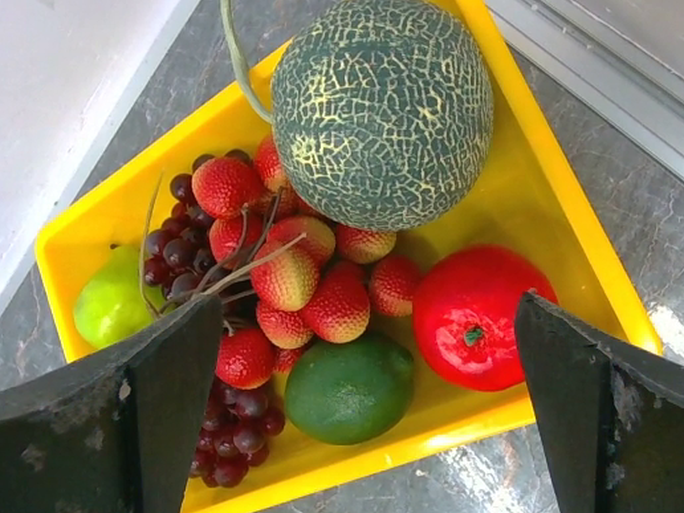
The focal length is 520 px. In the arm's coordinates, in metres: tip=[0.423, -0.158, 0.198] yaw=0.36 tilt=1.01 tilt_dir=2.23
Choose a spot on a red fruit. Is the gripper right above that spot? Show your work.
Red fruit: pixel (465, 300)
Spot straight below the gripper: (466, 294)
Offset right in the image ≈ 0.000 m
Offset up in the image ≈ -0.003 m
Image right, in the arm's axes = (cos(yaw), sin(yaw)) = (cos(0.36), sin(0.36)) = (0.936, 0.352)
Image up, in the arm's axes = (-sin(yaw), cos(yaw)) = (-0.352, 0.936)
Move = offset right * image right + offset up * image up = 0.000 * (0.936, 0.352) + (-0.003) * (-0.352, 0.936) = (0.001, -0.003) m
Goal = tip + move = (0.423, -0.158) + (0.001, -0.003) = (0.424, -0.161) m
Distance to move = sqrt(0.001^2 + (-0.003)^2) = 0.003 m
Lined up (within 0.02 m)? 0.003 < 0.02, so yes
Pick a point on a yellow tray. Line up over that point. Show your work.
Yellow tray: pixel (528, 204)
Spot straight below the gripper: (466, 294)
Offset right in the image ≈ 0.021 m
Offset up in the image ≈ 0.050 m
Image right, in the arm's axes = (cos(yaw), sin(yaw)) = (cos(0.36), sin(0.36)) = (0.936, 0.352)
Image up, in the arm's axes = (-sin(yaw), cos(yaw)) = (-0.352, 0.936)
Move = offset right * image right + offset up * image up = 0.021 * (0.936, 0.352) + 0.050 * (-0.352, 0.936) = (0.002, 0.054) m
Goal = tip + move = (0.423, -0.158) + (0.002, 0.054) = (0.425, -0.104) m
Distance to move = sqrt(0.002^2 + 0.054^2) = 0.054 m
Lined up before the move (within 0.02 m)? 0.054 >= 0.02, so no
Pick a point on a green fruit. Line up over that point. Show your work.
Green fruit: pixel (347, 390)
Spot straight below the gripper: (466, 294)
Offset right in the image ≈ -0.070 m
Offset up in the image ≈ -0.054 m
Image right, in the arm's axes = (cos(yaw), sin(yaw)) = (cos(0.36), sin(0.36)) = (0.936, 0.352)
Image up, in the arm's axes = (-sin(yaw), cos(yaw)) = (-0.352, 0.936)
Move = offset right * image right + offset up * image up = -0.070 * (0.936, 0.352) + (-0.054) * (-0.352, 0.936) = (-0.047, -0.075) m
Goal = tip + move = (0.423, -0.158) + (-0.047, -0.075) = (0.376, -0.233) m
Distance to move = sqrt((-0.047)^2 + (-0.075)^2) = 0.089 m
Lined up before the move (within 0.02 m)? 0.089 >= 0.02, so no
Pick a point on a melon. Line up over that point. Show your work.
Melon: pixel (381, 118)
Spot straight below the gripper: (466, 294)
Offset right in the image ≈ -0.022 m
Offset up in the image ≈ 0.076 m
Image right, in the arm's axes = (cos(yaw), sin(yaw)) = (cos(0.36), sin(0.36)) = (0.936, 0.352)
Image up, in the arm's axes = (-sin(yaw), cos(yaw)) = (-0.352, 0.936)
Move = offset right * image right + offset up * image up = -0.022 * (0.936, 0.352) + 0.076 * (-0.352, 0.936) = (-0.047, 0.063) m
Goal = tip + move = (0.423, -0.158) + (-0.047, 0.063) = (0.376, -0.095) m
Distance to move = sqrt((-0.047)^2 + 0.063^2) = 0.079 m
Lined up before the move (within 0.02 m)? 0.079 >= 0.02, so no
